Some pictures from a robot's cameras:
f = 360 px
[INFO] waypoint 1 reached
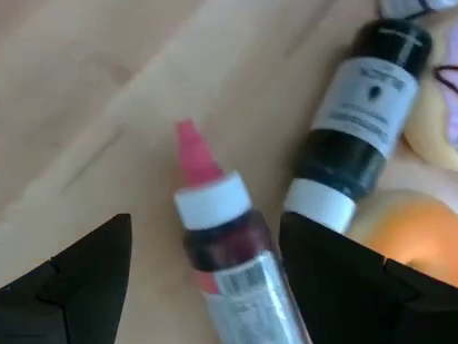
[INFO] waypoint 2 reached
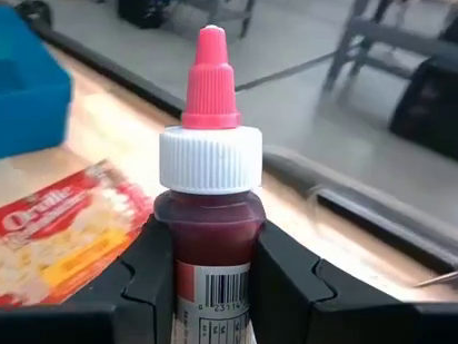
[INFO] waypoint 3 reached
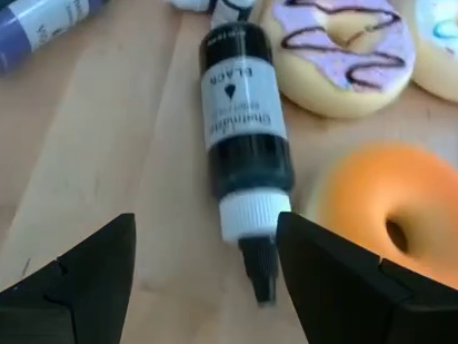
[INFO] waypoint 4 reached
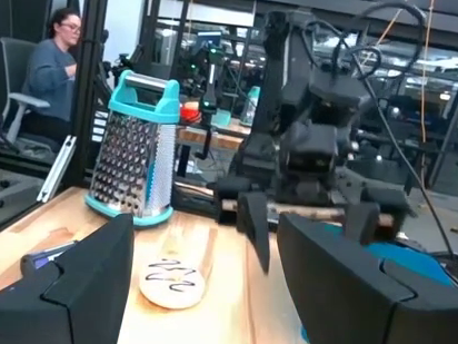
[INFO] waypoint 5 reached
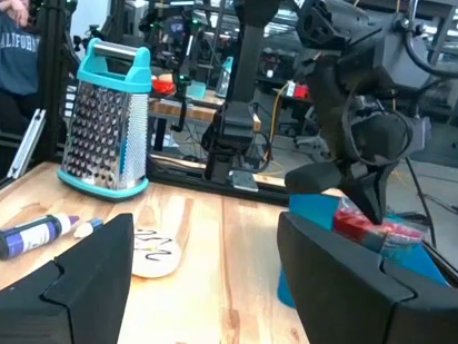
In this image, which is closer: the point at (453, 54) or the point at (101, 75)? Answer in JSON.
{"estimate": "point at (101, 75)"}
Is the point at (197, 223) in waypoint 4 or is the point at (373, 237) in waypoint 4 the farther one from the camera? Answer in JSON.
{"estimate": "point at (197, 223) in waypoint 4"}
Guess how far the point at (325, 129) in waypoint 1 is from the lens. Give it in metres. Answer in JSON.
{"estimate_m": 0.160}
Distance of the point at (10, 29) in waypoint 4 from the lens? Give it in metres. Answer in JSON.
{"estimate_m": 2.997}
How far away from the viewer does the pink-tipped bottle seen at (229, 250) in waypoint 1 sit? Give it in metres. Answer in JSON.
{"estimate_m": 0.131}
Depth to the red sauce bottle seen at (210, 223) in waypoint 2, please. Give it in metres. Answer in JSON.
{"estimate_m": 0.084}
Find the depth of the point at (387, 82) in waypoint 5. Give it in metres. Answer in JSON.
{"estimate_m": 0.377}
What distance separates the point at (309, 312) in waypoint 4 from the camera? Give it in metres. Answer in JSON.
{"estimate_m": 0.091}
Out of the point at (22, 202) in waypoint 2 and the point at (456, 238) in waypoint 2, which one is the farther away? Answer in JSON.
{"estimate": "point at (456, 238) in waypoint 2"}
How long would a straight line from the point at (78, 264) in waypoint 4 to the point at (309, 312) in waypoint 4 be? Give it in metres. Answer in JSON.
{"estimate_m": 0.056}
